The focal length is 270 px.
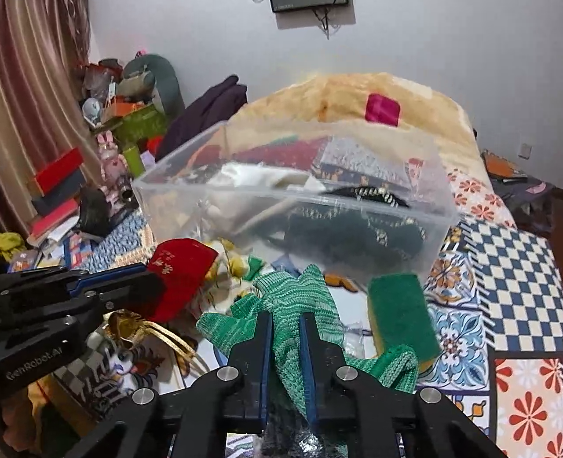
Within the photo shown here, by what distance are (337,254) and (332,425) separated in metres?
0.139

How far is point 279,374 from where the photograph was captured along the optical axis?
10.3 cm

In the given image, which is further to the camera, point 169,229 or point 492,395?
point 169,229

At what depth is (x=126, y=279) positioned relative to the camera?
5.55 inches

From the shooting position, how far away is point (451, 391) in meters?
0.124

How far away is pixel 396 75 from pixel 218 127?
1.283 metres

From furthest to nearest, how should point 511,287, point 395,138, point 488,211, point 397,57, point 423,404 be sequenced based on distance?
point 397,57, point 488,211, point 395,138, point 511,287, point 423,404

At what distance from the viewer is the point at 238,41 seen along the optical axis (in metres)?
1.297

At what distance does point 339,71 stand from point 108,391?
60.88 inches

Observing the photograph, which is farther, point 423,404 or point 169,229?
point 169,229

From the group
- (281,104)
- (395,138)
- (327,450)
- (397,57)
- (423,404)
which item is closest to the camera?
(423,404)

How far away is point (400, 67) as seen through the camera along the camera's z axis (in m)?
1.133

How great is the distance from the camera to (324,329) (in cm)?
12.3

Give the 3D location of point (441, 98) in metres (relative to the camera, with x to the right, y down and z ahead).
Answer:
(0.439, -0.372, 0.597)

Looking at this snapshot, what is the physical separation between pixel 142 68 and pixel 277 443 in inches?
78.63

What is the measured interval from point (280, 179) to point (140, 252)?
16.5 cm

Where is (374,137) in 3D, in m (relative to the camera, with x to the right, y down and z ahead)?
(0.100, -0.101, 0.273)

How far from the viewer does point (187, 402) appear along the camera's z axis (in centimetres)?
6.1

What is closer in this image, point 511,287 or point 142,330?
point 142,330

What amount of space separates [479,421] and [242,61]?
172.6 cm

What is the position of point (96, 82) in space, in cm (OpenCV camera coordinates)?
(-134.2, -111.9, 144.2)

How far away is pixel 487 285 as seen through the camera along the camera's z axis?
0.595 ft

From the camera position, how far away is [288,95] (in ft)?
2.292
